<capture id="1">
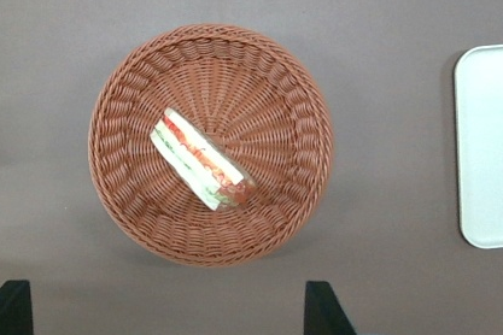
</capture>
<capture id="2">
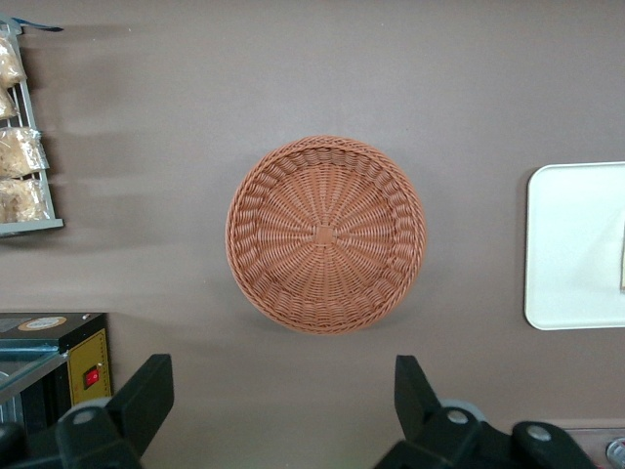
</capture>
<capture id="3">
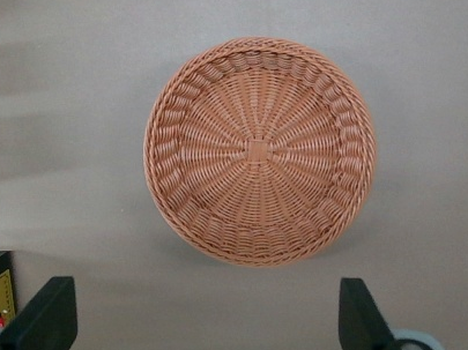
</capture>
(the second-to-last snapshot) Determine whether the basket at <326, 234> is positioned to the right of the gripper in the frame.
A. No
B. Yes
B
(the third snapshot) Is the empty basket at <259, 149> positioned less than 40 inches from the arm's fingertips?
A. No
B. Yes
B
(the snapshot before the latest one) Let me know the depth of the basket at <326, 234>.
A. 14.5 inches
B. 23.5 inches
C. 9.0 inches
B
